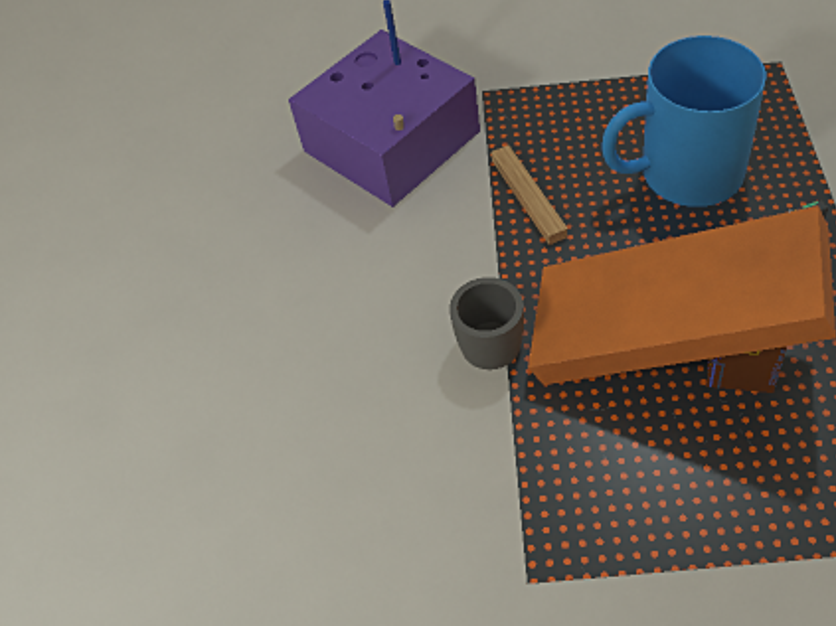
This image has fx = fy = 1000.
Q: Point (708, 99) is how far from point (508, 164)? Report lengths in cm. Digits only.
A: 16.0
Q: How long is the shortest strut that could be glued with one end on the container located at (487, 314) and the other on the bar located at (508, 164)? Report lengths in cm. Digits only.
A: 7.3
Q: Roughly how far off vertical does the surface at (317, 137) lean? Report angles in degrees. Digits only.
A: 0
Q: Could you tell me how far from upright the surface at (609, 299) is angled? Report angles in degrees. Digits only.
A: 64
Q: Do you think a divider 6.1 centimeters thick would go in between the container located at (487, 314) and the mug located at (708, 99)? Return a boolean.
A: True
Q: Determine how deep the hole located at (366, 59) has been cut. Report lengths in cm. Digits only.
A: 0.3
